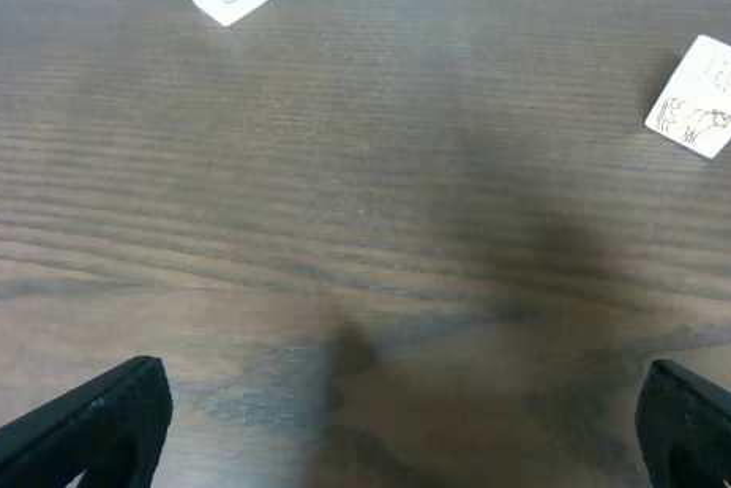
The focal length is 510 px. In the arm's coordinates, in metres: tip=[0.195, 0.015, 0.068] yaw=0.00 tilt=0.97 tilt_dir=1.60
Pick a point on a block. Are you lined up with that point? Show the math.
Block: pixel (719, 82)
Going straight down, the gripper lands at: (405, 432)
Gap right in the picture ≈ 0.118 m
Gap up in the picture ≈ 0.118 m
Picture right, in the arm's axes = (cos(yaw), sin(yaw)) = (cos(0.00), sin(0.00)) = (1.000, 0.000)
Picture up, in the arm's axes = (-sin(yaw), cos(yaw)) = (0.000, 1.000)
Move = gap right × picture right + gap up × picture up = 0.118 × (1.000, 0.000) + 0.118 × (0.000, 1.000) = (0.118, 0.118) m
Goal = tip + move = (0.195, 0.015) + (0.118, 0.118) = (0.313, 0.133) m
Distance to move = √(0.118² + 0.118²) = 0.167 m
Lined up (within 0.02 m)? 0.167 ≥ 0.02, so no
